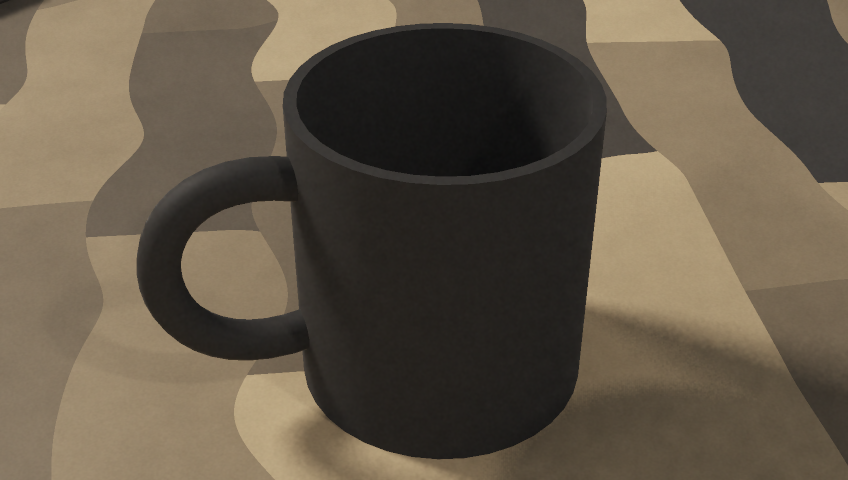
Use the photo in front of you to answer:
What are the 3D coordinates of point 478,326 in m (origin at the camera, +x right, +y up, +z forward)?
(0.012, -0.019, 0.255)

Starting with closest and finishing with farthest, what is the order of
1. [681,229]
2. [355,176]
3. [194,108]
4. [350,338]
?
[355,176] < [350,338] < [681,229] < [194,108]

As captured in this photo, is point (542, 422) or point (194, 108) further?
point (194, 108)

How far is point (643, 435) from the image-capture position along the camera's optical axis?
0.936 feet

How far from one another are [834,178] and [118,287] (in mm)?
226

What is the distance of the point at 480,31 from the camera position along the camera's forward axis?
286 mm

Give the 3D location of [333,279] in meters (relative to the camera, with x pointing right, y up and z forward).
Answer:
(-0.020, -0.009, 0.259)

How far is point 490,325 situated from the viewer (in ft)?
0.839

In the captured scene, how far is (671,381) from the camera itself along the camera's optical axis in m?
0.300

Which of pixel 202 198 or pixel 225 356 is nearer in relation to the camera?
pixel 202 198

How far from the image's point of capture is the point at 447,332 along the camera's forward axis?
255 mm

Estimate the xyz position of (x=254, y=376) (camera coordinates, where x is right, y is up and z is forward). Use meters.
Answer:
(-0.044, -0.035, 0.302)

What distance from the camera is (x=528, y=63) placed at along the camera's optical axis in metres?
0.285

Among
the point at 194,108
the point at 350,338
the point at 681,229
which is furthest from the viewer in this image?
the point at 194,108

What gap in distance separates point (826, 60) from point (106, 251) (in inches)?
10.75

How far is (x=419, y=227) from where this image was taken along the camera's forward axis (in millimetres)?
239

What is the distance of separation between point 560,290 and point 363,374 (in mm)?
49

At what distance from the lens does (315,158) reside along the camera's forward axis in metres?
0.243

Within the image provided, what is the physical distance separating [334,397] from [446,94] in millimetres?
82

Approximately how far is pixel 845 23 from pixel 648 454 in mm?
258

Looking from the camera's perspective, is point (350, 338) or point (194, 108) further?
point (194, 108)

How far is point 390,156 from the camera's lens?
12.05 inches

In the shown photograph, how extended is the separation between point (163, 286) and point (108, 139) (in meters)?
0.150
